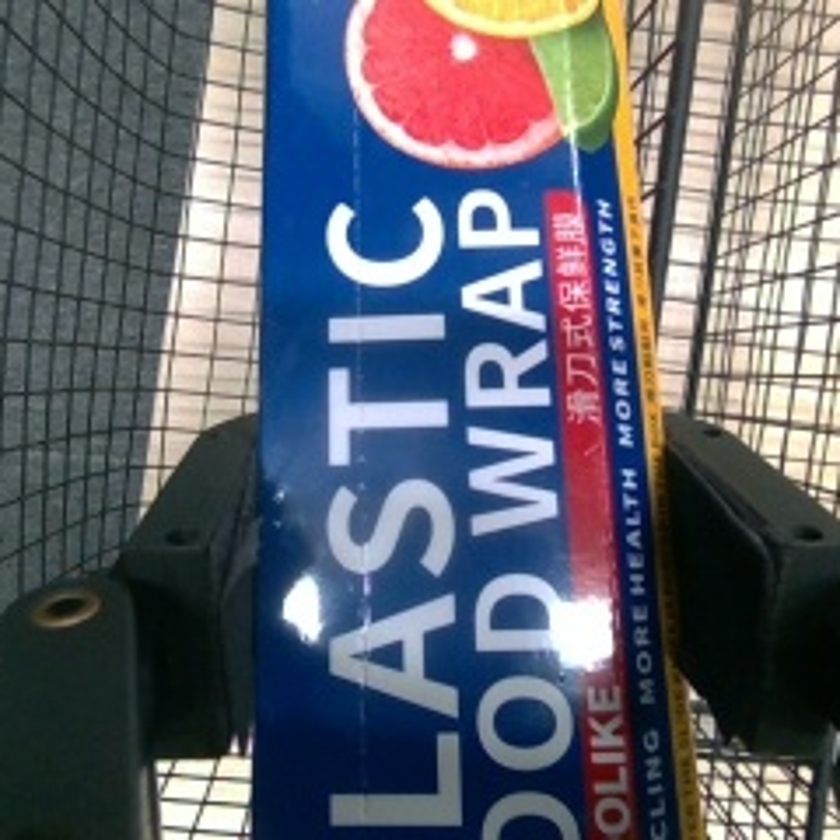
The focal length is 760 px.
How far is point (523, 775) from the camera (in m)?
0.08
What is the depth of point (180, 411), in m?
0.30
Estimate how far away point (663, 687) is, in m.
0.08
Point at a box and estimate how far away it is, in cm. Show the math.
Pixel: (470, 694)
Opposite edges: (264, 420), (656, 420)
Size in pixels = 656 − 264 = 392 px
Real size ≈ 4.5 cm
Depth = focal length × real size ÷ size in pixels = 760 × 4.5 ÷ 392 = 8.7 cm
